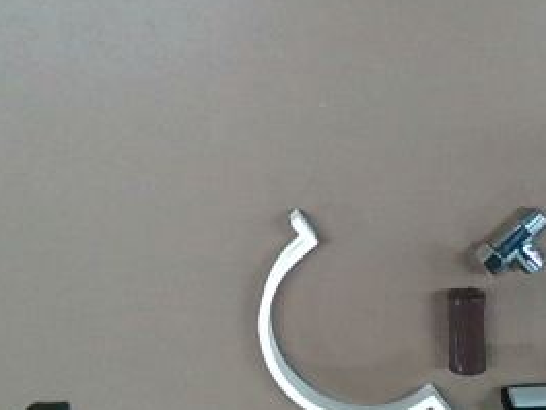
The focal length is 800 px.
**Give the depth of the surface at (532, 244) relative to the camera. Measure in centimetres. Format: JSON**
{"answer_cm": 60.3}

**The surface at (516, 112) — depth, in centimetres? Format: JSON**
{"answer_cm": 58.9}

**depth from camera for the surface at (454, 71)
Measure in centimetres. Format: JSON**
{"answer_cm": 58.7}

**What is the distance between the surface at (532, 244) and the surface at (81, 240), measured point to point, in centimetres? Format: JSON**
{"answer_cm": 34.7}

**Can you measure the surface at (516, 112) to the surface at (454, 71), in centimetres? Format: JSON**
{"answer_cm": 5.7}

